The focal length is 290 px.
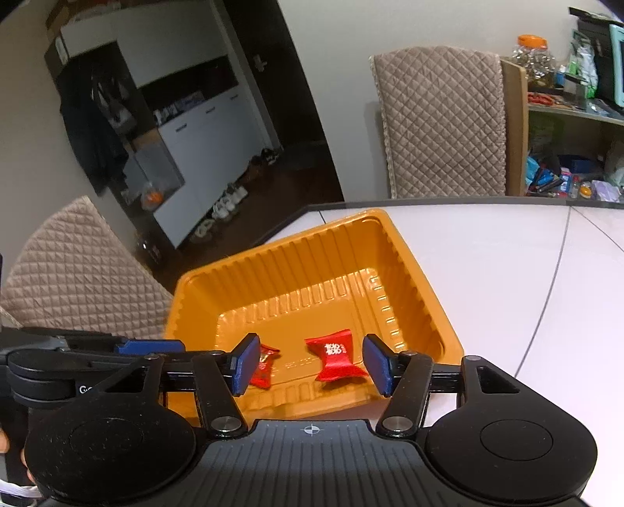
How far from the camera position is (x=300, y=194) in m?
2.15

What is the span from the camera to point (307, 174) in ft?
7.79

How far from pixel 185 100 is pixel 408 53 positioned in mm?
2023

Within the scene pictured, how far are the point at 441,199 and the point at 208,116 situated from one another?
239.1cm

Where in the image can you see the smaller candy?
(262, 367)

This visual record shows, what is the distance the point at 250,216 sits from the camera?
2.17m

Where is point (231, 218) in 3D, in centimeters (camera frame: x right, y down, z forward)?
(-64.3, -40.5, 225.0)

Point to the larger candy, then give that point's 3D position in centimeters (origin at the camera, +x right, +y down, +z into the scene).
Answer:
[335, 360], at (2.2, 8.1, 25.1)

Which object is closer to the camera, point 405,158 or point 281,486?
point 281,486

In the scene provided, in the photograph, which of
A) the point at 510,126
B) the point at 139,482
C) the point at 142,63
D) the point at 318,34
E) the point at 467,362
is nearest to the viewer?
the point at 139,482

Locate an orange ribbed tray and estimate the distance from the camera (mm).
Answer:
[273,269], 356 mm

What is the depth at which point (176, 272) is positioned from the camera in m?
1.96

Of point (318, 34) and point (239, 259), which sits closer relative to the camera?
point (239, 259)

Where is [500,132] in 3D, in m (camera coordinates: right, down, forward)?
(0.616, -0.450, 0.730)

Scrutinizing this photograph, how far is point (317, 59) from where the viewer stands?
3.181ft

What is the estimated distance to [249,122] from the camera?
2650 mm

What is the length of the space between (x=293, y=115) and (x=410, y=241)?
278.3 cm

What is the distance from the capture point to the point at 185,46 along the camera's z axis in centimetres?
177.9

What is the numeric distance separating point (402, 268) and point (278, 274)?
0.515ft

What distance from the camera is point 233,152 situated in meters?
2.50
